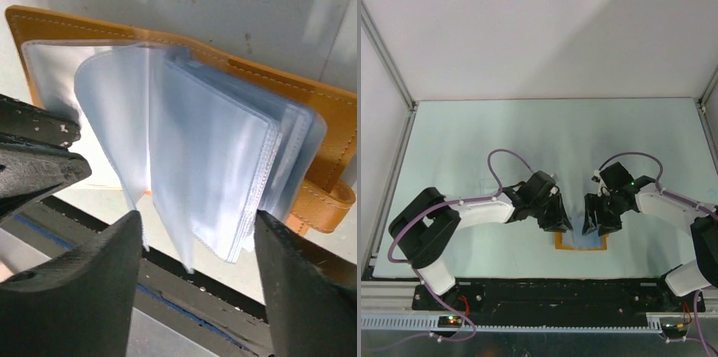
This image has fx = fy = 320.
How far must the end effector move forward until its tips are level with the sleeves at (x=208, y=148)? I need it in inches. It's 0.5 inches.
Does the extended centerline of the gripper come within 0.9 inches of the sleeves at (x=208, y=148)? no
